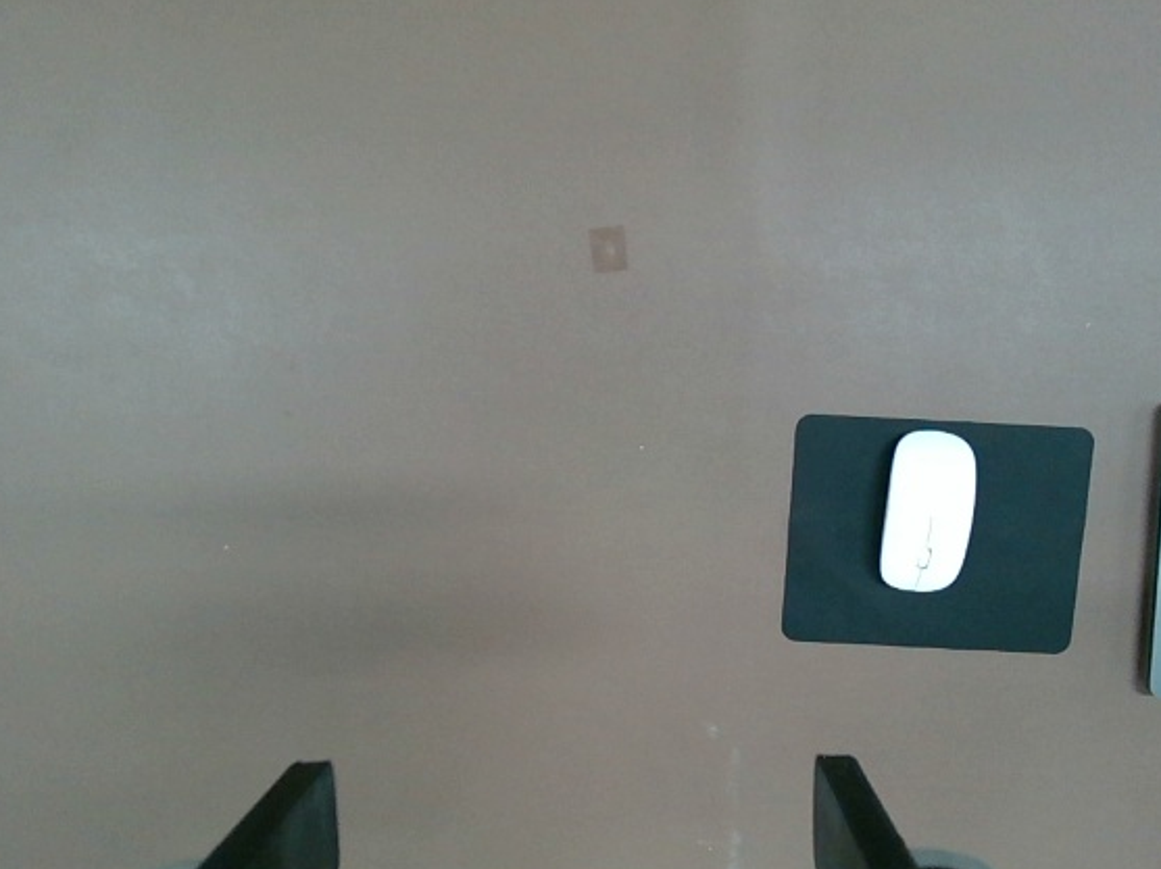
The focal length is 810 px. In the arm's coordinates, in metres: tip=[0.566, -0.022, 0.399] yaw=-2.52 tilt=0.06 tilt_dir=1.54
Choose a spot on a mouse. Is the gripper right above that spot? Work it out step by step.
Mouse: at (930, 488)
Spot straight below the gripper: (635, 479)
Offset right in the image ≈ 0.201 m
Offset up in the image ≈ -0.008 m
Image right, in the arm's axes = (cos(yaw), sin(yaw)) = (cos(-2.52), sin(-2.52)) = (-0.813, -0.582)
Image up, in the arm's axes = (-sin(yaw), cos(yaw)) = (0.582, -0.813)
Move = offset right × image right + offset up × image up = 0.201 × (-0.813, -0.582) + (-0.008) × (0.582, -0.813) = (-0.168, -0.110) m
New position = tip + move = (0.566, -0.022) + (-0.168, -0.110) = (0.398, -0.132) m
Distance to move = √((-0.168)² + (-0.110)²) = 0.201 m
Lined up (within 0.02 m)? 0.201 ≥ 0.02, so no
